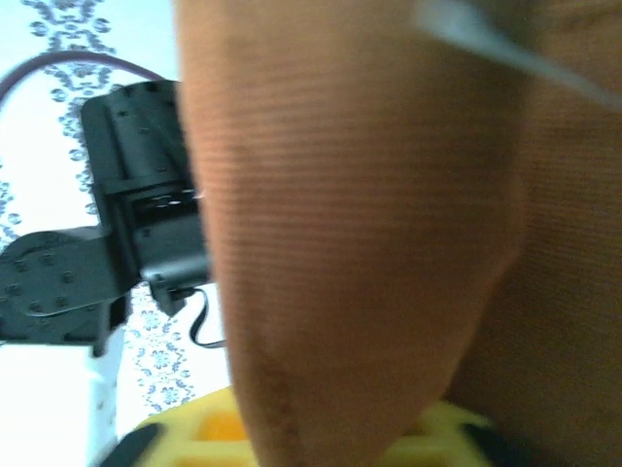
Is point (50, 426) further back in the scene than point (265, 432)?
yes

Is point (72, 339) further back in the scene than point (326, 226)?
yes

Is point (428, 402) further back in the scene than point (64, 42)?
no

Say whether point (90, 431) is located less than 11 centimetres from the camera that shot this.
no

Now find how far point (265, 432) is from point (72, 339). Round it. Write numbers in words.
twenty centimetres

